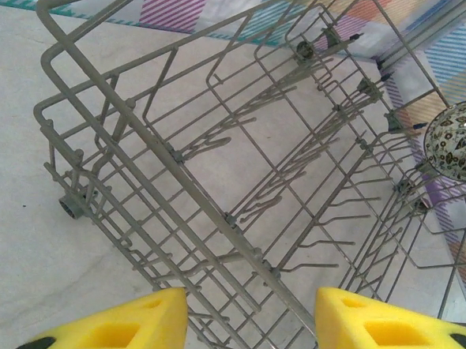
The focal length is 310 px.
<question>Does aligning the hand with the brown-patterned bowl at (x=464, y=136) involve moving right?</question>
<answer>yes</answer>
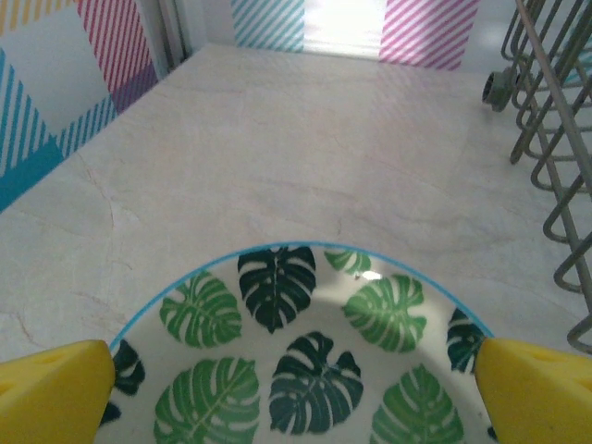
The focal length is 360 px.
<question>Does aligning the hand with the dish rack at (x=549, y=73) involve moving right?</question>
<answer>yes</answer>
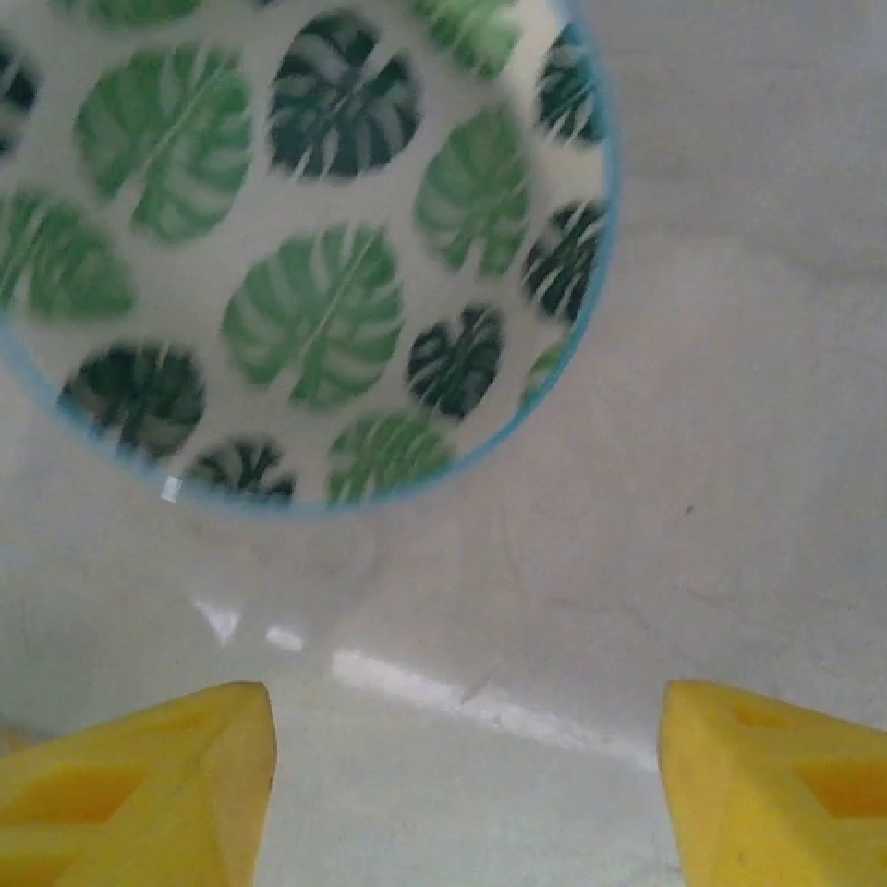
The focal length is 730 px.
<question>Does aligning the hand with the leaf-patterned bowl at (x=283, y=241) involve moving right?</question>
<answer>no</answer>
